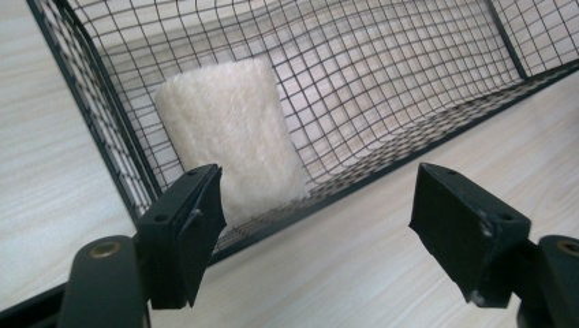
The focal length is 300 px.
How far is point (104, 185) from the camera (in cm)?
17.6
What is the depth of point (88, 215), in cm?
17.2
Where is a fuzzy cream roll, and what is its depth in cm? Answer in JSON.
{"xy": [217, 100], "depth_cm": 13.8}
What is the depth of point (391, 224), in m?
0.232
